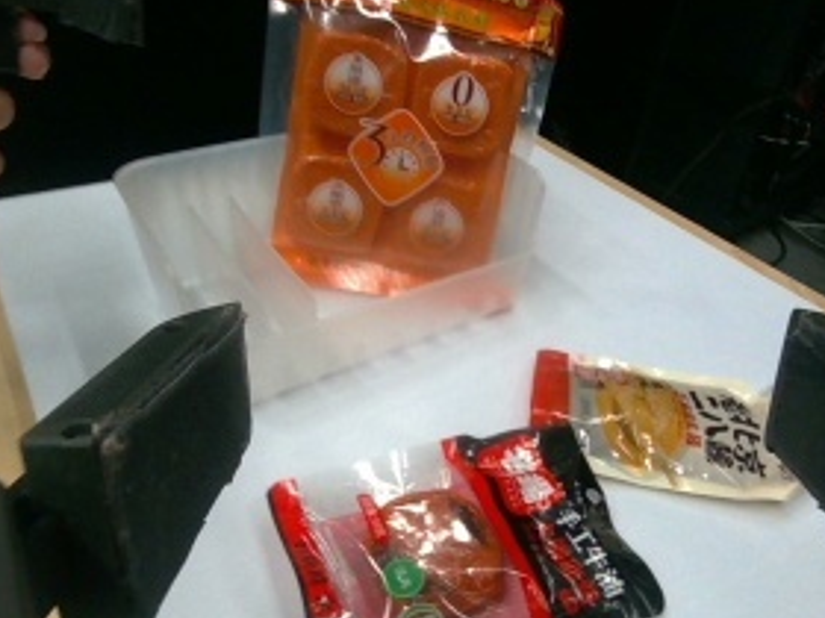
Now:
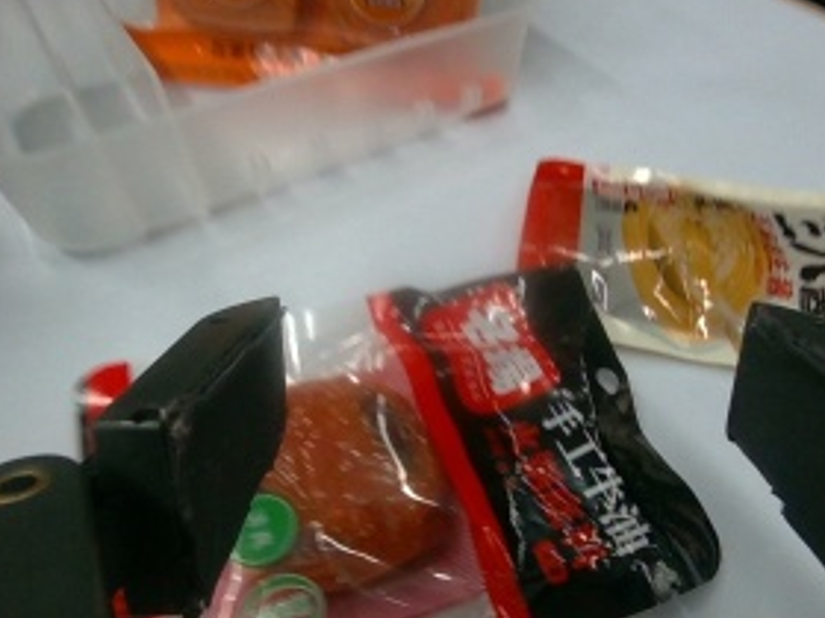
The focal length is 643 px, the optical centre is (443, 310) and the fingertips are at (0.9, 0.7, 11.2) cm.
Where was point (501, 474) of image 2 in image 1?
[535, 551]
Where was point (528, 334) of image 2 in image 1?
[542, 466]
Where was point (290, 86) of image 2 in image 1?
[389, 304]
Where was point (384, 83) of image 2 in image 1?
[439, 298]
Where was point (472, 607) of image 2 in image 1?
out of view
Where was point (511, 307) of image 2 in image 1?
[530, 449]
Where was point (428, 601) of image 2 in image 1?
out of view
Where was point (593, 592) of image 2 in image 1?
out of view
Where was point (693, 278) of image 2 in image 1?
[641, 433]
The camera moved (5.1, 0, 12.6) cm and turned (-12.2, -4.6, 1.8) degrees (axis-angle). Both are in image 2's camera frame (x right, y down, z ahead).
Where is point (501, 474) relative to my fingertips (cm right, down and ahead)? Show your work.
In image 1: (535, 551)
Lens distortion: small
With the camera's turn undone = (535, 551) rotated by (12.2, 4.6, -1.8) degrees = (587, 403)
Parallax in x = 587 − 501 = 86 px
Pixels from centre = 587 − 443 = 144 px
Depth = (focal length × move right − pixels from centre × move ahead) / parallax = (643 × 5.1 − 144 × 12.6) / 86 = (3279.3 − 1814.4) / 86 = 1464.9 / 86 = 17.0 cm
Right of the camera = (x − centre x) × depth / focal length = (501 − 443) × 17.0 / 643 = 1.5 cm
Down from the camera = (y − centre y) × depth / focal length = (474 − 310) × 17.0 / 643 = 4.3 cm
From the fingertips = (right, down, depth) − fingertips = (1.5, 4.3, 17.0) − (0.9, 0.7, 11.2) = (0.6, 3.6, 5.8) cm
If I closed now, would that point be between the fingertips? no
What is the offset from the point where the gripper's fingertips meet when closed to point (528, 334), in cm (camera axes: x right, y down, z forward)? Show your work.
In image 1: (542, 466)
Lens distortion: small
With the camera's turn undone = (542, 466) rotated by (12.2, 4.6, -1.8) degrees = (595, 323)
Parallax in x = 595 − 528 = 67 px
Pixels from centre = 595 − 443 = 152 px
Depth = (focal length × move right − pixels from centre × move ahead) / parallax = (643 × 5.1 − 152 × 12.6) / 67 = (3279.3 − 1915.2) / 67 = 1364.1 / 67 = 20.4 cm
Right of the camera = (x − centre x) × depth / focal length = (528 − 443) × 20.4 / 643 = 2.7 cm
Down from the camera = (y − centre y) × depth / focal length = (334 − 310) × 20.4 / 643 = 0.8 cm
From the fingertips = (right, down, depth) − fingertips = (2.7, 0.8, 20.4) − (0.9, 0.7, 11.2) = (1.8, 0.1, 9.2) cm
If I closed now, would that point be between the fingertips? no
